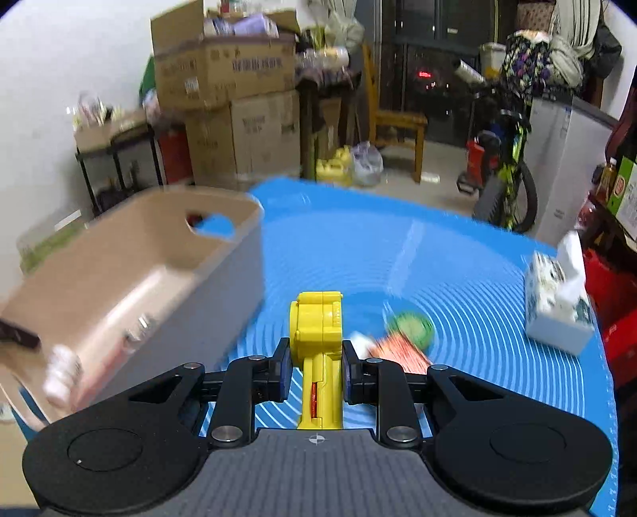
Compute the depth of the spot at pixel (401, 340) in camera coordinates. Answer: Estimated at 24 cm.
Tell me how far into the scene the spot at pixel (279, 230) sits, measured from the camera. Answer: About 48 cm.
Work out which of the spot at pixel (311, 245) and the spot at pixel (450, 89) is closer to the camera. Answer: Going with the spot at pixel (311, 245).
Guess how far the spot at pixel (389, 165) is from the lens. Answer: 209 cm.
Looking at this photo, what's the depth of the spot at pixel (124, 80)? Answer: 90 cm from the camera.
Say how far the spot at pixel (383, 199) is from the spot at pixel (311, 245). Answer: Best guess: 22 cm.
